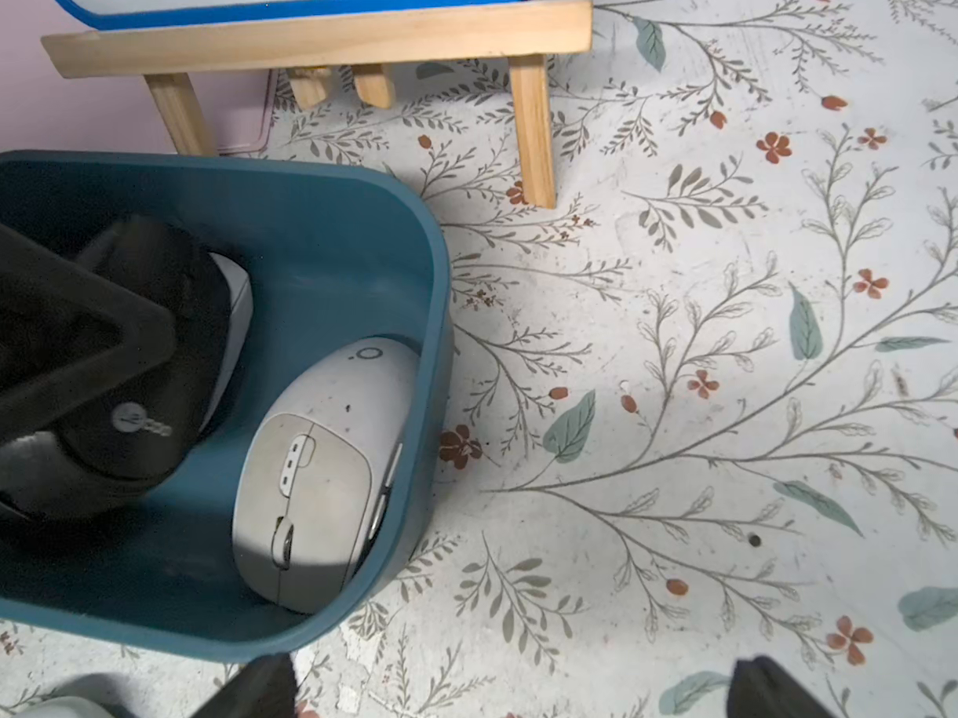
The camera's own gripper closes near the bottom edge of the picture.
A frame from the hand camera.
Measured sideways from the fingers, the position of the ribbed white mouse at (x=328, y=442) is 0.07 meters to the left.
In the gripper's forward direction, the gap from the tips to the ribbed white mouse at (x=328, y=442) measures 0.10 meters.
